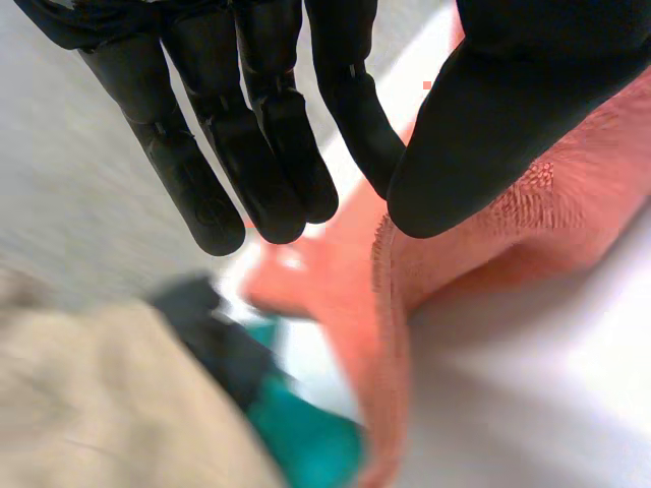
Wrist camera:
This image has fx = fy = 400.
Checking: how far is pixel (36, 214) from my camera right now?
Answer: About 52.7 centimeters
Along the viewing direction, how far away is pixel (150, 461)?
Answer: About 20.4 centimeters
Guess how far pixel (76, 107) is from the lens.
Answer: About 54.8 centimeters
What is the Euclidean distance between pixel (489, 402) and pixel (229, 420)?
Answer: About 13.1 centimeters
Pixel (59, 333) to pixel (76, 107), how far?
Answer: About 40.7 centimeters
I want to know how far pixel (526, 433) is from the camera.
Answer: About 16.6 centimeters
